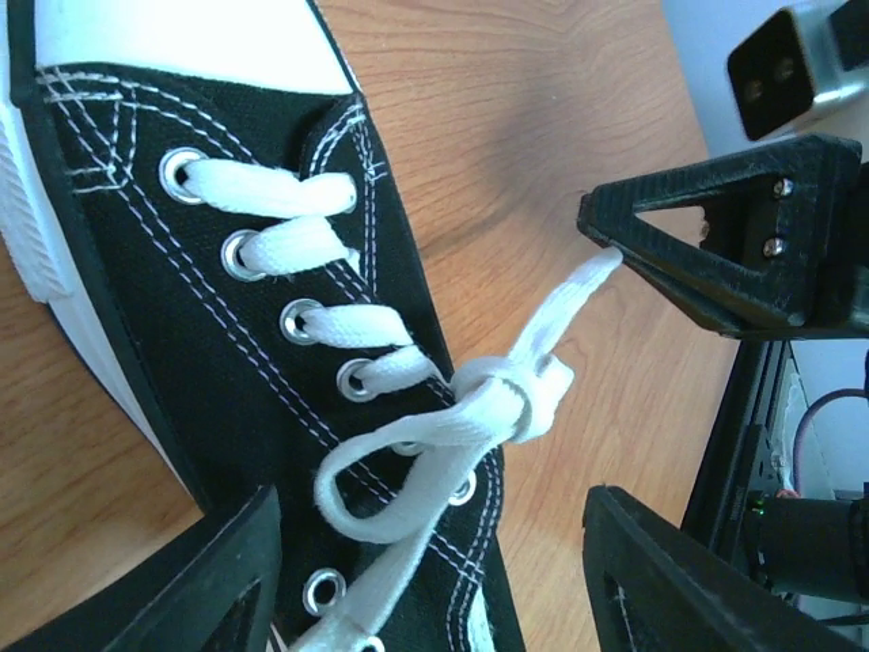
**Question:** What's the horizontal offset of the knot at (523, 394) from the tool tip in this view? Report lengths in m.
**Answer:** 0.020 meters to the right

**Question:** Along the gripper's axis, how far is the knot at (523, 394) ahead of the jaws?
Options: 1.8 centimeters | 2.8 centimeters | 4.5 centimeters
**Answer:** 2.8 centimeters

